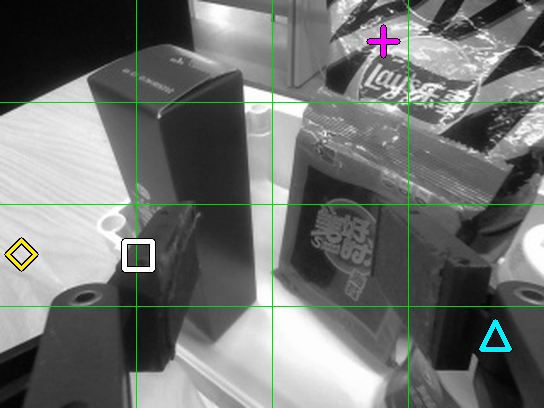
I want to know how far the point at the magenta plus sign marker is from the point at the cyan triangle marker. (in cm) 18.4
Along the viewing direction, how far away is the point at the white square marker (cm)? 7.1
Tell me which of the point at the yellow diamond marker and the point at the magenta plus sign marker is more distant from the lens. point at the yellow diamond marker
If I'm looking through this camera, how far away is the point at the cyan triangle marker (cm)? 6.6
